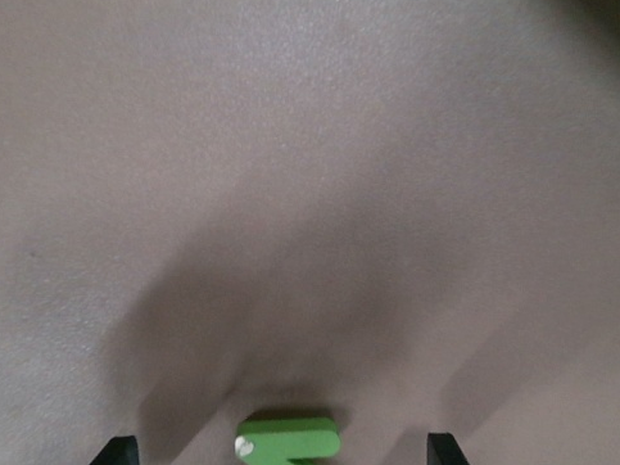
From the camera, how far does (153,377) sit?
0.487 ft

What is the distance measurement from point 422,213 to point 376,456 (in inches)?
3.13

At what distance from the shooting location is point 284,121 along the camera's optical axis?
0.140m

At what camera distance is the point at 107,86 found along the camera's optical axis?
0.136 meters

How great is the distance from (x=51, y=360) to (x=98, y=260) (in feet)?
0.113

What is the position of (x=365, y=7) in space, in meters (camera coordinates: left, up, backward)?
(-0.015, 0.061, -0.137)

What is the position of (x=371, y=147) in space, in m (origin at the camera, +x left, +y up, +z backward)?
(-0.018, 0.024, -0.142)

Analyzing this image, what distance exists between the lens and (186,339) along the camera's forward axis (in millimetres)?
147

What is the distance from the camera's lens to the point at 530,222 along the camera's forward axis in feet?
0.485

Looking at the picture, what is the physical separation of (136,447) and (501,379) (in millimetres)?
114

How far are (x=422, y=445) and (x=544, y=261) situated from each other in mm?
70

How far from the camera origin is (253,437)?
0.477 ft

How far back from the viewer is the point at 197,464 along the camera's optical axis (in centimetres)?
15.3

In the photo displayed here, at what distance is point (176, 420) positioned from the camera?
15.1 cm

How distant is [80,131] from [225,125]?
3.9 cm

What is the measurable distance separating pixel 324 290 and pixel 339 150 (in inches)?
1.61

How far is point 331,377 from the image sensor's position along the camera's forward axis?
0.497 ft

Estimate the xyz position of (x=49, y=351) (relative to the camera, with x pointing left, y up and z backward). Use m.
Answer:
(0.077, -0.035, -0.146)
